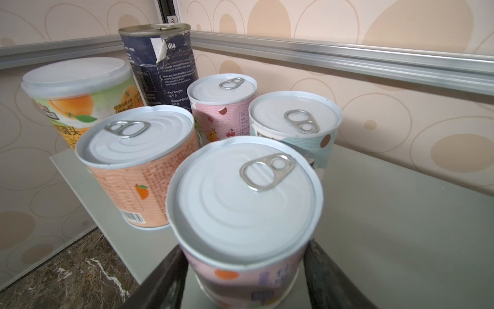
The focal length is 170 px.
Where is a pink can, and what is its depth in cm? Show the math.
Pixel: (244, 197)
Edges: (168, 192), (306, 246)
Apparent span = sqrt((306 - 168)^2 + (246 - 192)^2) = 148 px
Real span: about 6.1 cm
Depth = focal length * real span / apparent span = 170 * 6.1 / 148 = 7.0 cm
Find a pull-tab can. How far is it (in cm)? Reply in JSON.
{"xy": [132, 149], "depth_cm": 10.7}
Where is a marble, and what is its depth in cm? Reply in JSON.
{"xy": [85, 278], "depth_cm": 42.1}
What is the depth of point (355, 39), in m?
0.252
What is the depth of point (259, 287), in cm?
6.7
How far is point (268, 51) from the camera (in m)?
0.323
